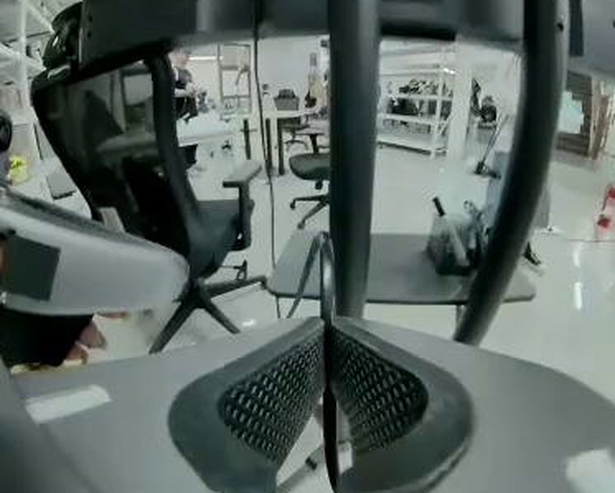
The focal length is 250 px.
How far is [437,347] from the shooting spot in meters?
0.08

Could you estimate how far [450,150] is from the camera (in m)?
3.45

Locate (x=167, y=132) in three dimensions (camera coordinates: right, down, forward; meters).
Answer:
(-0.316, -0.236, 0.477)

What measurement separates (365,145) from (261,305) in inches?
43.44

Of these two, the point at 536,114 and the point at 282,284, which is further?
the point at 282,284

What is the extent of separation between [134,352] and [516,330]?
1.68 metres

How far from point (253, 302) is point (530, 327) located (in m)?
1.32

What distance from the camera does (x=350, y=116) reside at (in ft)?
0.64

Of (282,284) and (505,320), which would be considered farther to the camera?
(505,320)

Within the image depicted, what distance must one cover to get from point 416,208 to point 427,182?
784 millimetres

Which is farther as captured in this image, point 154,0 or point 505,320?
point 505,320

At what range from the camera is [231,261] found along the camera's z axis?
1.51 meters

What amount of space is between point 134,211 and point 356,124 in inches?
25.66

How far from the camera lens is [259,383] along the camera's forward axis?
0.07 m

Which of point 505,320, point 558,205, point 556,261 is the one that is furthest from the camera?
point 558,205

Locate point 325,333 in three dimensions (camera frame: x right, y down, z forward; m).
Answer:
(0.008, 0.039, 0.113)

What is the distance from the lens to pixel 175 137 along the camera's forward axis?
0.50 metres

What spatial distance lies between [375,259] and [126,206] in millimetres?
627

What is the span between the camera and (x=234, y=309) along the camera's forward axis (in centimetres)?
119.3

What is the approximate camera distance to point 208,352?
0.08 meters

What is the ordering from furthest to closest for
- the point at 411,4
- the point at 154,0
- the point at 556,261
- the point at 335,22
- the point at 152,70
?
the point at 556,261, the point at 152,70, the point at 154,0, the point at 411,4, the point at 335,22

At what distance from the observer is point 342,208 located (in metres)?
0.25

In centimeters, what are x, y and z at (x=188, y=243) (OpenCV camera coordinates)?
(-32.5, -0.1, 66.5)
